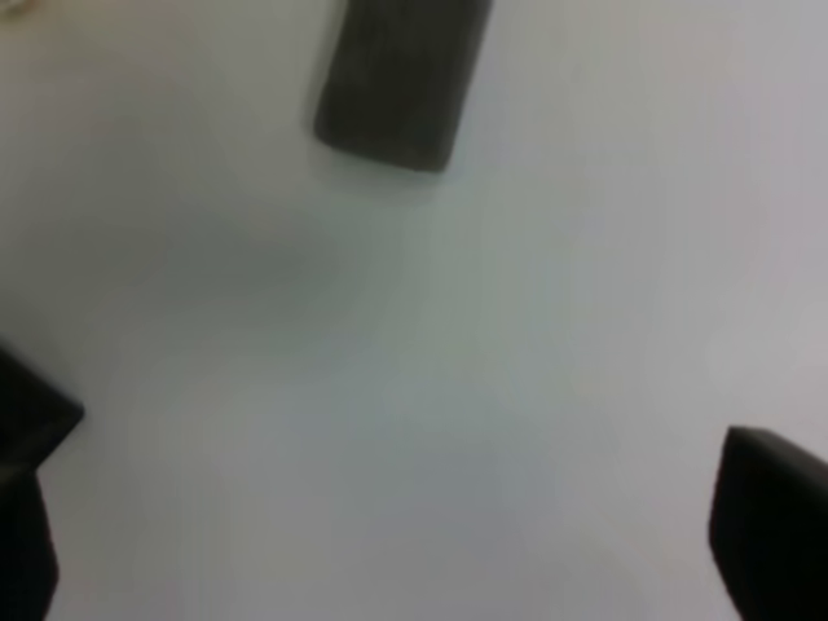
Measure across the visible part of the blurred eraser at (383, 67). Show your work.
True size ≈ 5.3 cm
Edge pixels: (335, 55), (467, 90)
Size in the image = sqrt((467 - 335)^2 + (90 - 55)^2) = 137 px
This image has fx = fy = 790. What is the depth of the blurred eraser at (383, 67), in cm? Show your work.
Distance = focal length * true size / size in the image = 790 * 5.3 / 137 = 30.6 cm
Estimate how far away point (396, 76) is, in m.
0.31
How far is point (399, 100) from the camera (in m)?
0.31
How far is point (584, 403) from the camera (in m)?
0.33
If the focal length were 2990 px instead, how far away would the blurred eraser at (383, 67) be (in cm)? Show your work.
Distance = focal length * true size / size in the image = 2990 * 5.3 / 137 = 115.7 cm
